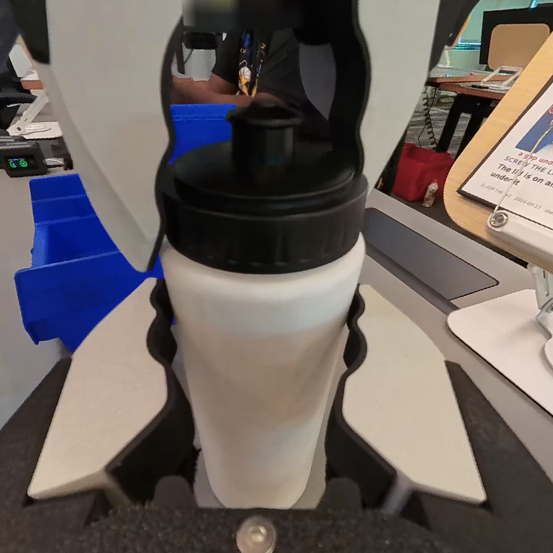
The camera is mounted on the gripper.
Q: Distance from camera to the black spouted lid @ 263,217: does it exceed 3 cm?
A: Yep.
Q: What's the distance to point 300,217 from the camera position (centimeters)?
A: About 8.0 cm.
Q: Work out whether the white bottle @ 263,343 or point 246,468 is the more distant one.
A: I'd go with point 246,468.
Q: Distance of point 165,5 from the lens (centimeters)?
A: It's 6.9 cm away.
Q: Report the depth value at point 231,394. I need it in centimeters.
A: Its depth is about 10.7 cm.
